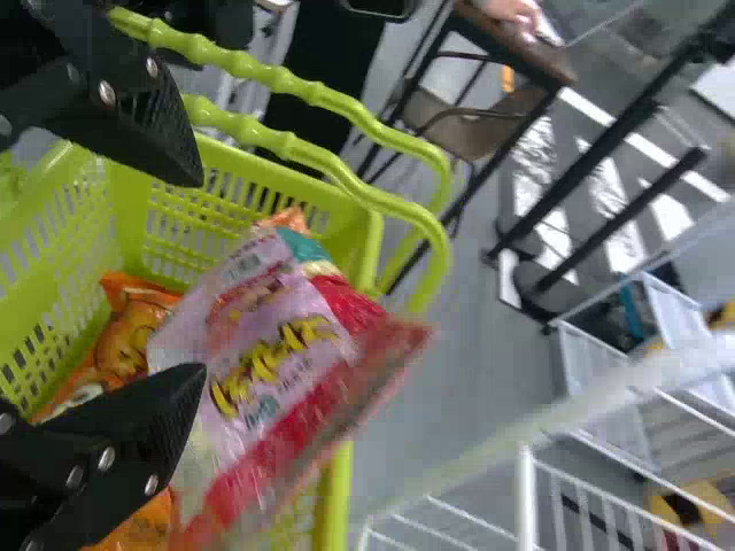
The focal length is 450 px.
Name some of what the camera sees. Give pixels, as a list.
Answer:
- pink snack bag (271,357)

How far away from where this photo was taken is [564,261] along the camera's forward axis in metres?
2.067

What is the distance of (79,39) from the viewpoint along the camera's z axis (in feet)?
0.355

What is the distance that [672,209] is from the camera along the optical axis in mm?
3905

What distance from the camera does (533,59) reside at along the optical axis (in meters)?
1.041

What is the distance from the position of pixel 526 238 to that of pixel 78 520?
247.6 cm

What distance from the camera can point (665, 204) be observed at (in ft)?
12.890

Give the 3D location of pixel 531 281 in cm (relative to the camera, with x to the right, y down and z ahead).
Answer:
(76.6, 4.4, 218.8)

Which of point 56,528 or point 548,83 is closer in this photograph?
point 56,528

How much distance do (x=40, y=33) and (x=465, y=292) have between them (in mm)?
1927

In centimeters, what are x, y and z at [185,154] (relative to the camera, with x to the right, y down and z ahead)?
(-6.5, -4.1, 15.6)

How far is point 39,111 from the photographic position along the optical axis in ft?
0.317

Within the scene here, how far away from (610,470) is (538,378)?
0.422 metres

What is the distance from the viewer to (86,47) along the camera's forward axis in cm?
10.9

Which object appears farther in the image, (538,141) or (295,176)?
(538,141)

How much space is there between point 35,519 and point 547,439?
0.310 m

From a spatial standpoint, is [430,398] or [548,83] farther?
[430,398]

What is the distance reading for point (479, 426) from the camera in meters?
1.546
